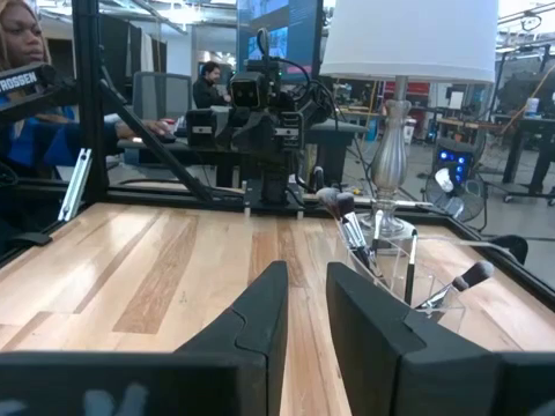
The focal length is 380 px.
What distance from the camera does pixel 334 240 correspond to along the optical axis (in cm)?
65.6

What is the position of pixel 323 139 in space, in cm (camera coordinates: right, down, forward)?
(15.6, -23.6, 129.2)

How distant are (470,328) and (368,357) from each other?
16.85 inches

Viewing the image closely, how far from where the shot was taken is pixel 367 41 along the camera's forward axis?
1.636 feet

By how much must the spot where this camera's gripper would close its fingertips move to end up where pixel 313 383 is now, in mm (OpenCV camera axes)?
(23, 137, 224)

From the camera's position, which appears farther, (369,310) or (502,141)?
(502,141)

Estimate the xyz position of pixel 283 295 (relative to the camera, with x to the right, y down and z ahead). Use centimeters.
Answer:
(0.1, 1.9, 8.3)

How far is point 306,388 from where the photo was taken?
0.325 meters

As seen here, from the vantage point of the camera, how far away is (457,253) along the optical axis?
0.642 meters

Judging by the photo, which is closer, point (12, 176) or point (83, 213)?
point (83, 213)

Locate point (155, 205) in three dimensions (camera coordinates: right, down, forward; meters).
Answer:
(-0.243, -0.006, 0.744)

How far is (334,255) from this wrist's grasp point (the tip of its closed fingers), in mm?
494

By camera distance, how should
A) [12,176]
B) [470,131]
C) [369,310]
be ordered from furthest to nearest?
[470,131] → [12,176] → [369,310]

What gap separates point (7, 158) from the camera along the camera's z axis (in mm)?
774

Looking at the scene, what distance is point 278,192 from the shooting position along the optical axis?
75.4 centimetres

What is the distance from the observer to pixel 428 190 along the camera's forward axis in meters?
3.485

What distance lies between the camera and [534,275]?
552mm

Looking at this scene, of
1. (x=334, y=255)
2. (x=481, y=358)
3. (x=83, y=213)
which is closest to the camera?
(x=481, y=358)

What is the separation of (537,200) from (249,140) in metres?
4.748

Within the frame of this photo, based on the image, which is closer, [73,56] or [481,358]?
[481,358]

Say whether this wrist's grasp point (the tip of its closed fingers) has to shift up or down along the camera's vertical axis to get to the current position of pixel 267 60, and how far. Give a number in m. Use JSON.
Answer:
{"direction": "up", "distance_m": 0.254}

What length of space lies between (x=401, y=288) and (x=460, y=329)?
0.097 m

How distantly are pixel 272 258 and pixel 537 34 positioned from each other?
4.993 metres

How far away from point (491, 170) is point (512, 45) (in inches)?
55.46

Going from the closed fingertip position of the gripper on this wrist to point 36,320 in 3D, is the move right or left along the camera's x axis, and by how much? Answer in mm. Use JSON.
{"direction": "left", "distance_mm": 256}

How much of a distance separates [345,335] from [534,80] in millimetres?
5165

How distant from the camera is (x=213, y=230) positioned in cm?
64.8
